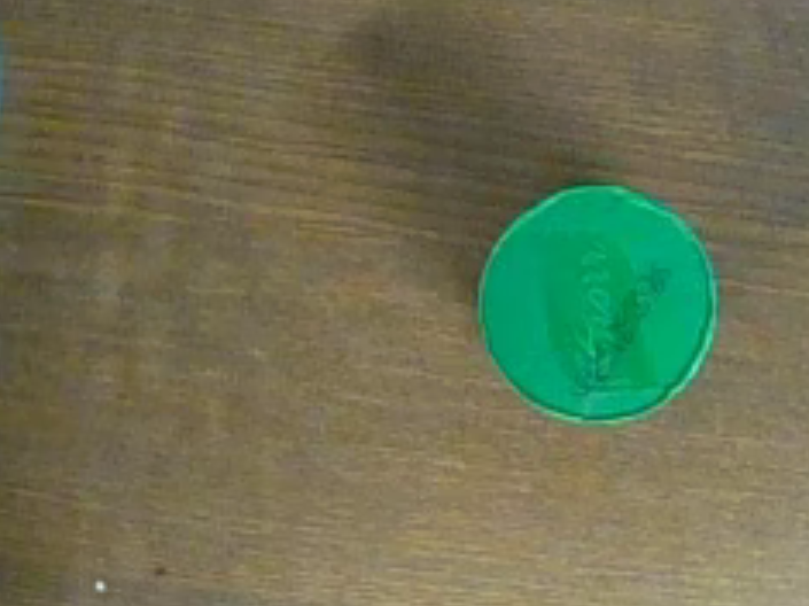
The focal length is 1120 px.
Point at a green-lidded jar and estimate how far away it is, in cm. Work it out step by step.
Position in the image: (600, 287)
Edge pixels: (480, 304), (714, 304)
Size in the image = 714 − 480 = 234 px
Real size ≈ 6.5 cm
Distance from the camera = focal length × real size ÷ size in the image = 1120 × 6.5 ÷ 234 = 31.1 cm
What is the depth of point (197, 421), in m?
0.397
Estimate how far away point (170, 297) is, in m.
0.399
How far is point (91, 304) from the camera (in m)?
0.400
